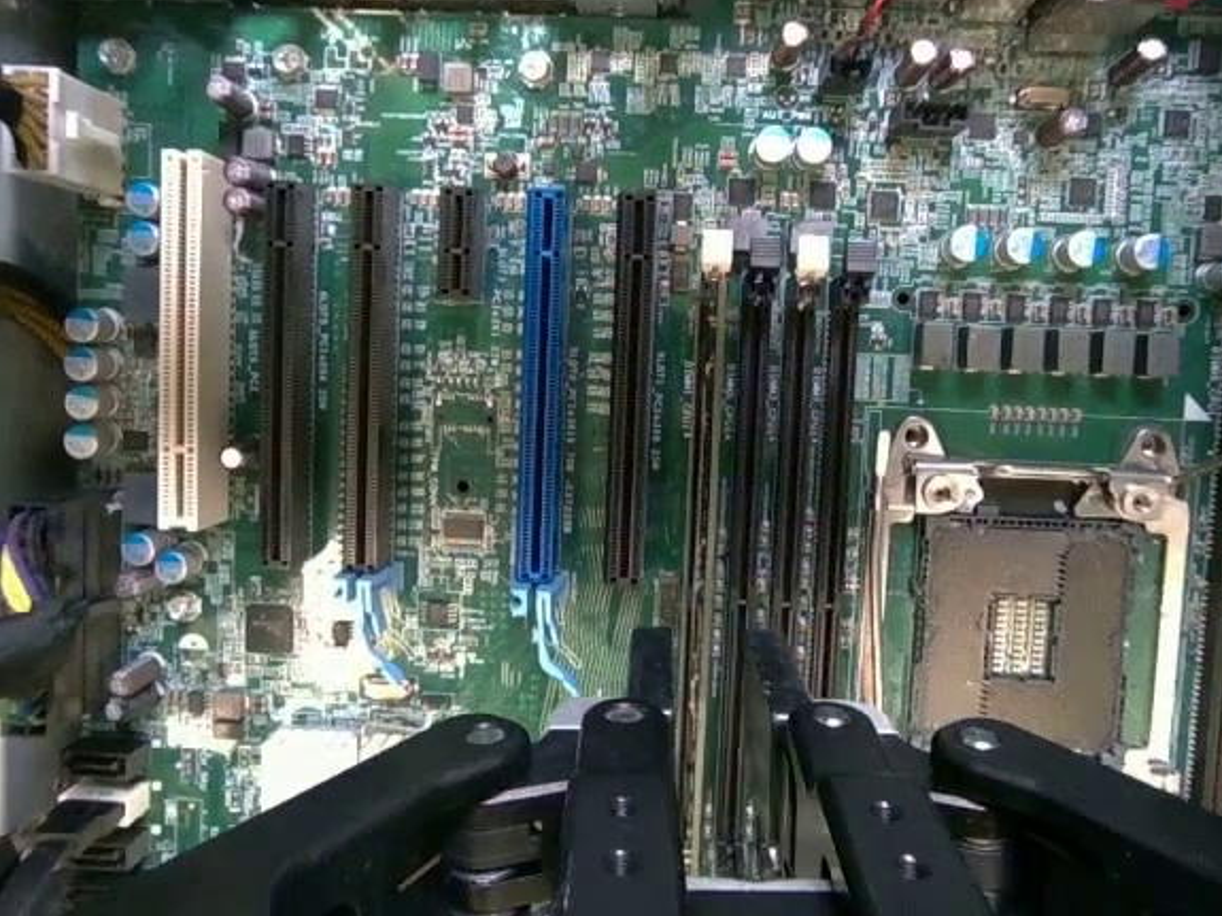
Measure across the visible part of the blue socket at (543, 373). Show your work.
True span ≈ 9.1 cm
Edges: (536, 585), (550, 186)
Span in pixels = √((550 - 536)² + (585 - 186)²) = 399 px
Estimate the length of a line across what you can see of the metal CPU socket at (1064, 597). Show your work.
True span ≈ 6.6 cm
Edges: (910, 588), (1184, 605)
Span in pixels = √((1184 - 910)² + (605 - 588)²) = 275 px
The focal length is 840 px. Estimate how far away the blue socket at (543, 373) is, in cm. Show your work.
Depth = focal length × true span / span in pixels = 840 × 9.1 / 399 = 19.2 cm
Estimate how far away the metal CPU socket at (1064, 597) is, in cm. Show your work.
Depth = focal length × true span / span in pixels = 840 × 6.6 / 275 = 20.2 cm
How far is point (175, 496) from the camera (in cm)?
18.6
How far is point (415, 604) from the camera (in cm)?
20.2
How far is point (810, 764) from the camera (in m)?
0.097
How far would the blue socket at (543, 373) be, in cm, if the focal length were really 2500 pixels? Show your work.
Depth = focal length × true span / span in pixels = 2500 × 9.1 / 399 = 57.0 cm
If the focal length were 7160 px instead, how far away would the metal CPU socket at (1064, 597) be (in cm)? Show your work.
Depth = focal length × true span / span in pixels = 7160 × 6.6 / 275 = 171.8 cm
